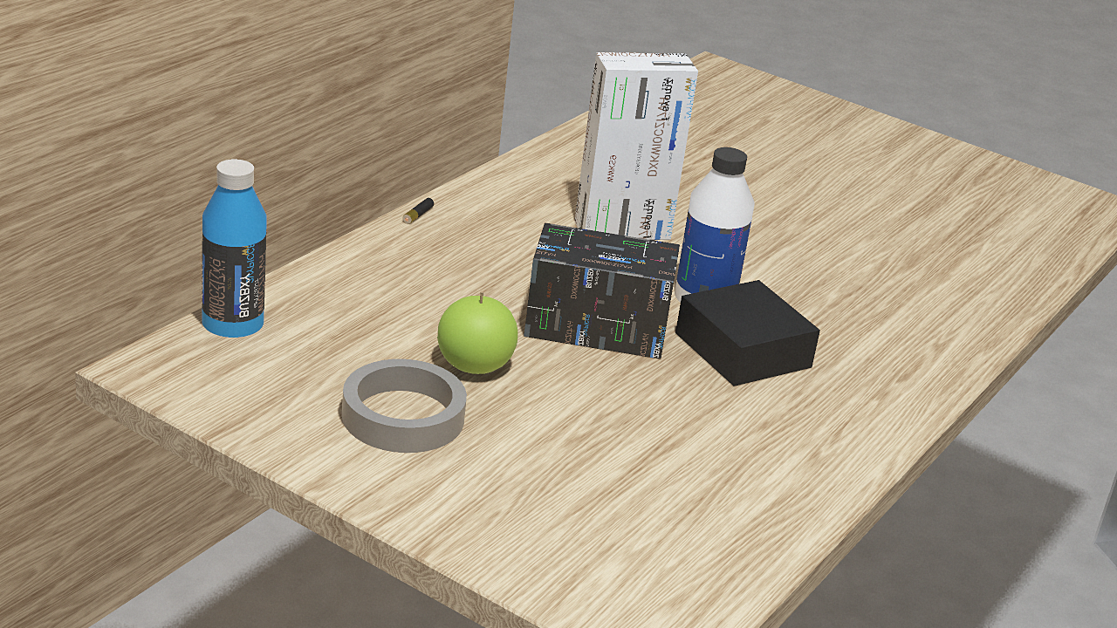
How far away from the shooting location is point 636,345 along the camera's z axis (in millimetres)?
1502

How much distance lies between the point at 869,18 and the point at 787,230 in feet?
8.254

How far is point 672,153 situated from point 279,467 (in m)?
0.539

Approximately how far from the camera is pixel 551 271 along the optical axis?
147.6cm

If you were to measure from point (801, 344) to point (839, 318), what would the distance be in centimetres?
11.8

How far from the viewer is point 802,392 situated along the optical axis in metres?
1.486

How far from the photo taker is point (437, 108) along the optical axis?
2.240m

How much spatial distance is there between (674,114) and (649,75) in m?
0.050

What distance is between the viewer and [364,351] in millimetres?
1463

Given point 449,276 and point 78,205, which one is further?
point 78,205

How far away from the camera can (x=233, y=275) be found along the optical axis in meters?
1.429

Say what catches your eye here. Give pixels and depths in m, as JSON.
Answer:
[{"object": "box", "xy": [635, 143], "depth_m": 1.634}]

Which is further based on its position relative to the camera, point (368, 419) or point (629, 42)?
point (629, 42)

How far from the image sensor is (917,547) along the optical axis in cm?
234.7

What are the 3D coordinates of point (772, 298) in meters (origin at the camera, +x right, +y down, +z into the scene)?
(0.191, -0.014, 1.538)

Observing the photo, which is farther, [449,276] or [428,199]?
[428,199]

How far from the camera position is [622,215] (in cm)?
167.3

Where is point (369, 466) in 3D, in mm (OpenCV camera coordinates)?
(-145, 117, 1325)
